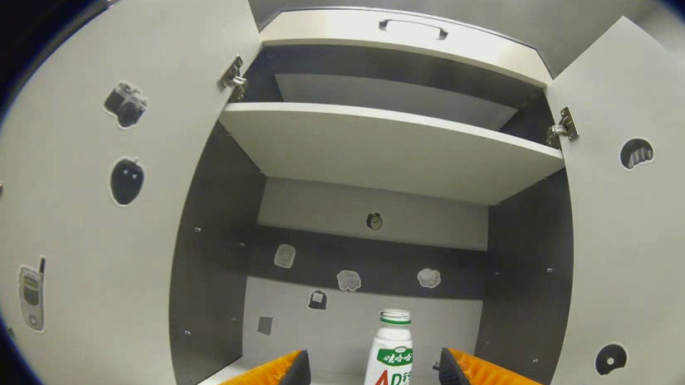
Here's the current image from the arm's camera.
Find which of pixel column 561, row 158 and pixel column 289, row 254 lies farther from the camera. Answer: pixel column 289, row 254
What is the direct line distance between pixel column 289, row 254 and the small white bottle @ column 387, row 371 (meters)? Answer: 0.337 meters
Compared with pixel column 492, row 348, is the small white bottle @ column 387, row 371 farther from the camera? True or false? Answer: false
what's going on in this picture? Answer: a gripper with orange fingers is reaching toward a white bottle with a green and red label inside an open cabinet decorated with stickers.
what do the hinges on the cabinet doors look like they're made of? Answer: shiny metal
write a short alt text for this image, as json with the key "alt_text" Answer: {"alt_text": "wide-angle view of an open cabinet with stickers on its doors and back wall, and a white bottle between two orange gripper fingers"}
